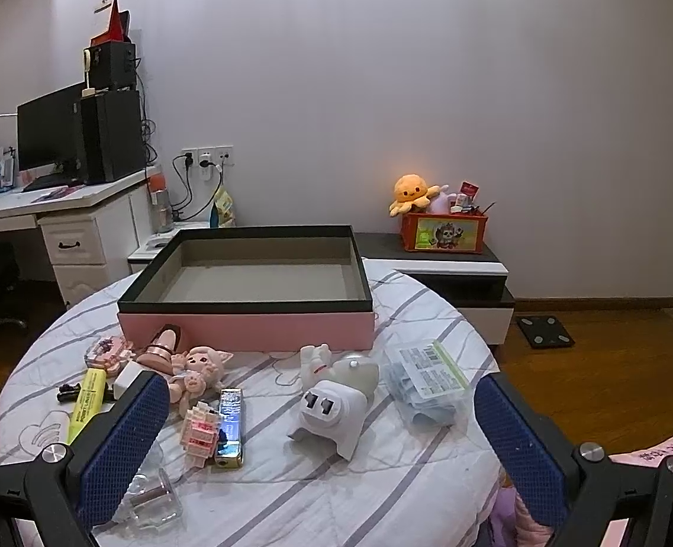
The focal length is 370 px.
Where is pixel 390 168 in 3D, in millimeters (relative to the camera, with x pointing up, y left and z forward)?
(452, -235, 1523)

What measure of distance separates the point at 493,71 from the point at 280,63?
924 millimetres

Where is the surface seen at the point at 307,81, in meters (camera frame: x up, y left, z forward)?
(0.797, 0.114, 1.370)

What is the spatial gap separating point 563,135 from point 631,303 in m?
1.225

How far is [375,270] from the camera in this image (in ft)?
1.838

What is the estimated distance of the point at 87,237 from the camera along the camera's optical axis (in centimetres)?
109.2

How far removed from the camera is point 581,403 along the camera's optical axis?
1161 millimetres

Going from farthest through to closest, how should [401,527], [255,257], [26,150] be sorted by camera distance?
[26,150]
[255,257]
[401,527]

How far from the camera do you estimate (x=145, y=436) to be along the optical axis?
0.083 m

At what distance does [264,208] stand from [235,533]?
4.953ft

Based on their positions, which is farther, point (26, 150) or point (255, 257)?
point (26, 150)

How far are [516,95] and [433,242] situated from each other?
79.7cm

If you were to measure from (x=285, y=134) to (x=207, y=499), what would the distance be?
57.84 inches

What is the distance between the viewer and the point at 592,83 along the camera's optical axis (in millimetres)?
1281

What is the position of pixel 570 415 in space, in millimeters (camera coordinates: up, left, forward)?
(-543, -907, 1114)

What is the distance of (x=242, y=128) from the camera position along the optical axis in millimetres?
1455

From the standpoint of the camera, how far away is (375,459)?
257 mm

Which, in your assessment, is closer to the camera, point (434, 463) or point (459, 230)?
point (434, 463)

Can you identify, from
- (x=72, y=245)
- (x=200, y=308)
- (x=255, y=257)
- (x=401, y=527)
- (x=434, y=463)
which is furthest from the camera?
(x=72, y=245)

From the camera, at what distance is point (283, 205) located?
1.600 meters

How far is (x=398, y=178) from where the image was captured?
5.054 ft

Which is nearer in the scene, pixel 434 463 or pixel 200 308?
pixel 434 463

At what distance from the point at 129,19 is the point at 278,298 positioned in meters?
1.551
